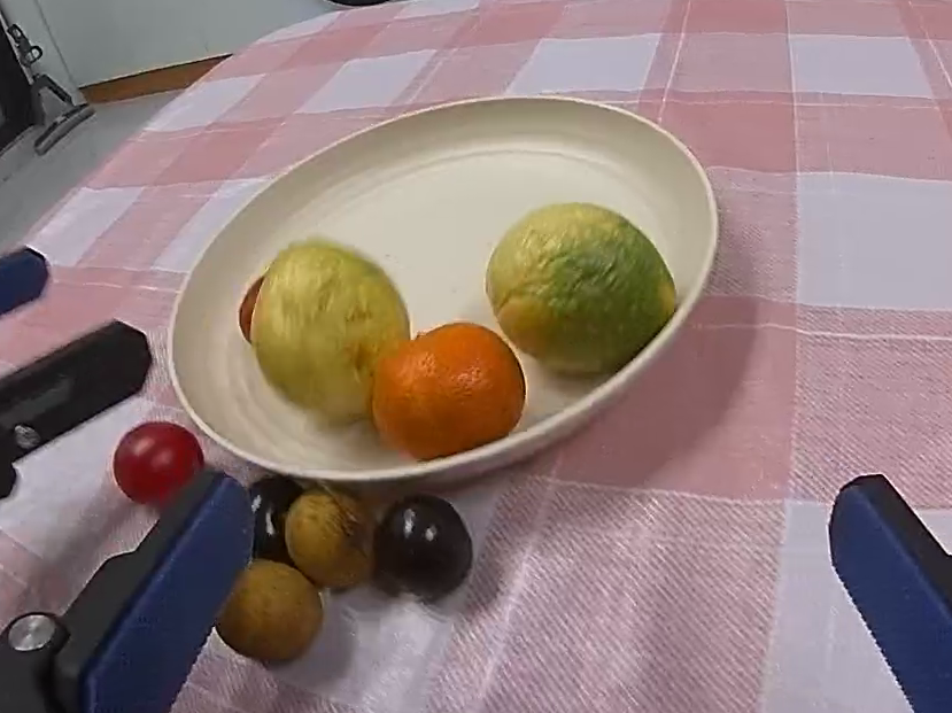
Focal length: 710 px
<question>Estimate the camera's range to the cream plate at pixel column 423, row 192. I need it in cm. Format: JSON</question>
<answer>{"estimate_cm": 30.1}</answer>
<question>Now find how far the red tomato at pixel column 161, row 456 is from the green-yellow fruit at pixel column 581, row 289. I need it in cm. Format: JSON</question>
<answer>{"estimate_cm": 13.8}</answer>
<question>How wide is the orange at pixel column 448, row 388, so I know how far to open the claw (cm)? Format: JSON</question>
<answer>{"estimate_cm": 4.0}</answer>
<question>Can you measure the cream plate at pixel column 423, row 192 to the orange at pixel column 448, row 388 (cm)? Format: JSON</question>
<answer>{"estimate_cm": 15.0}</answer>
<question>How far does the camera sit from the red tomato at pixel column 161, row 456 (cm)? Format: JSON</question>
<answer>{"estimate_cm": 19.0}</answer>
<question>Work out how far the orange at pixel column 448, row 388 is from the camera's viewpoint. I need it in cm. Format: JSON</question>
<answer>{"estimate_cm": 17.0}</answer>
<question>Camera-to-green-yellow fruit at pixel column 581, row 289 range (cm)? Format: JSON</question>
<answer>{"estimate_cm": 18.3}</answer>
